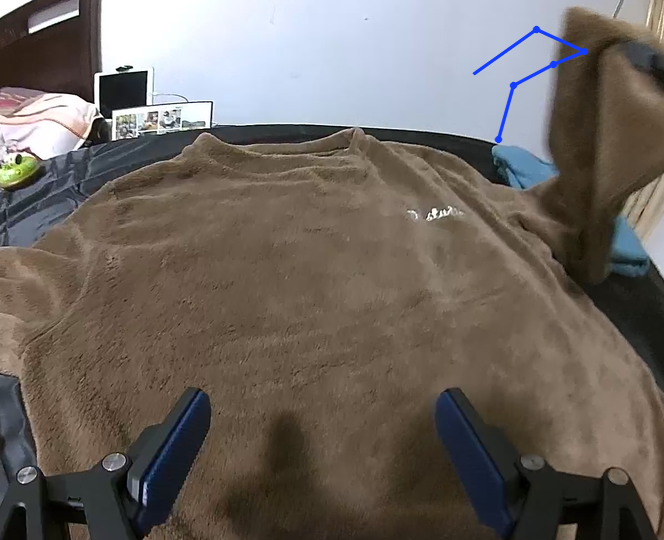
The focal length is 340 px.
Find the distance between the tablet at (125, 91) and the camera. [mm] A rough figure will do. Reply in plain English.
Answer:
The estimated depth of the tablet at (125, 91) from the camera is 761 mm.
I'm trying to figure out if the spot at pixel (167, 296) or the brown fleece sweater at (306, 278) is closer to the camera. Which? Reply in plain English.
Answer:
Comparing how far the spot at pixel (167, 296) and the brown fleece sweater at (306, 278) are from the camera, the nearer is the spot at pixel (167, 296).
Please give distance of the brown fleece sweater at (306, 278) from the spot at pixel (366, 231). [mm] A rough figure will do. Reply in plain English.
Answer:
The Euclidean distance from the brown fleece sweater at (306, 278) to the spot at pixel (366, 231) measures 85 mm.
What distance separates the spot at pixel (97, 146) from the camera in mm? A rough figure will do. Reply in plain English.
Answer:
Relative to the camera, the spot at pixel (97, 146) sits at a depth of 415 mm.
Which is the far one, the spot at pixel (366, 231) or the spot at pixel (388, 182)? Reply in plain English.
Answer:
In terms of distance to the camera, between the spot at pixel (366, 231) and the spot at pixel (388, 182) the larger belongs to the spot at pixel (388, 182).
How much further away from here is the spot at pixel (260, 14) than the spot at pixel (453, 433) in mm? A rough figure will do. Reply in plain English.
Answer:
Relative to the spot at pixel (453, 433), the spot at pixel (260, 14) is further back by 714 mm.
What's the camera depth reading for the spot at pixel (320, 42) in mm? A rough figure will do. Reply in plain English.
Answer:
From the look of it, the spot at pixel (320, 42) is 882 mm from the camera.
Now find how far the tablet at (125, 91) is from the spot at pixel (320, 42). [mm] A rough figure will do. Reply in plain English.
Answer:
Measured point to point, the spot at pixel (320, 42) and the tablet at (125, 91) are 603 mm apart.
